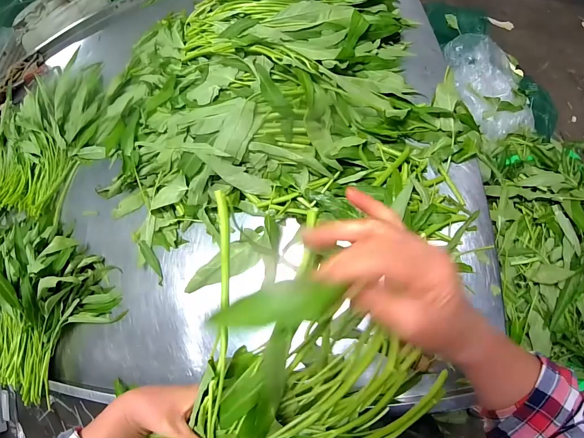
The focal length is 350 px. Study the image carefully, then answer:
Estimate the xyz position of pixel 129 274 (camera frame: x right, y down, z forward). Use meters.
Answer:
(-0.304, 0.100, 0.590)

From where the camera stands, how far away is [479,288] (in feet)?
1.47

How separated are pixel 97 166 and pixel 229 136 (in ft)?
1.22

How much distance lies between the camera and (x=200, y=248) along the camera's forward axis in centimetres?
56.5

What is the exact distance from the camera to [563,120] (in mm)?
1284

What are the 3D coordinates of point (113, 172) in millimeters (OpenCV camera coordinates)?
(-383, -101, 669)

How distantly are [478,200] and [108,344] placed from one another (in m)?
0.69

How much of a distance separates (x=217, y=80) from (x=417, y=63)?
36.3 cm

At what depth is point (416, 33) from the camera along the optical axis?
0.60 metres

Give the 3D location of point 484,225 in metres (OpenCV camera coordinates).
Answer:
(0.291, 0.008, 0.469)

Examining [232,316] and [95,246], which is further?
[95,246]

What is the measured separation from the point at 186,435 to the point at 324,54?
22.16 inches

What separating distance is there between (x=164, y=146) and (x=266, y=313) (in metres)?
0.49

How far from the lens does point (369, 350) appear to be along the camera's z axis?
279 millimetres

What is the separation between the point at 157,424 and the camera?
24.1 cm

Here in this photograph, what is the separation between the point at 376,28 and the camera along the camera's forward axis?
1.826 feet

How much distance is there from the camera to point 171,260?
22.59 inches

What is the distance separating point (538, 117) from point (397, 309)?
3.265ft

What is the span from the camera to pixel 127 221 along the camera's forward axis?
0.62 meters
